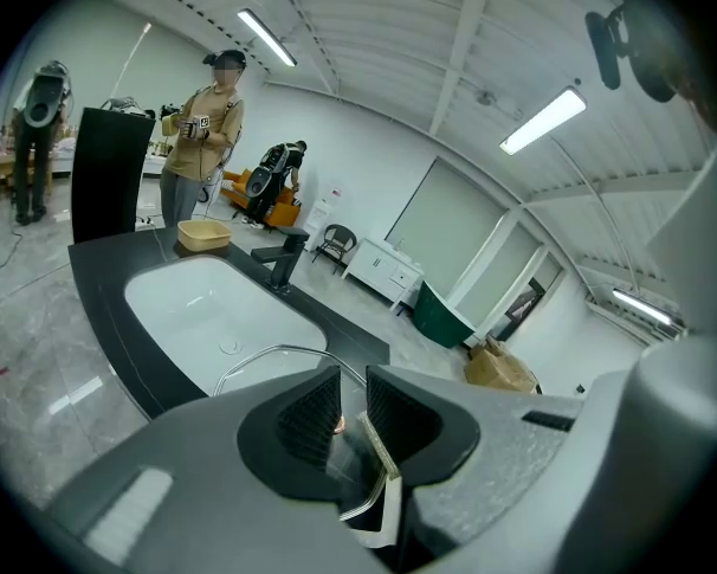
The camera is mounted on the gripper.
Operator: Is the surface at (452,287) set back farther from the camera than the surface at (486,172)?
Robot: Yes.
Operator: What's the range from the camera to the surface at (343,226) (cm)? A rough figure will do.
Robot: Around 304 cm.
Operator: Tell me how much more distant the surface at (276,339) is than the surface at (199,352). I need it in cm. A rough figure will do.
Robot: by 14 cm
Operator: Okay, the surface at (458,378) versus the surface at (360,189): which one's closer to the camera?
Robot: The surface at (458,378) is closer to the camera.
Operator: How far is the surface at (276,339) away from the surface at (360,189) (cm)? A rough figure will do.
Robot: roughly 313 cm
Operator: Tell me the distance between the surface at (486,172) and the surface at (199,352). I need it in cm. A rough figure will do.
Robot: approx 369 cm
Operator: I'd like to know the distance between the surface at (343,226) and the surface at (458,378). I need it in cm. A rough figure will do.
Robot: Close to 307 cm.
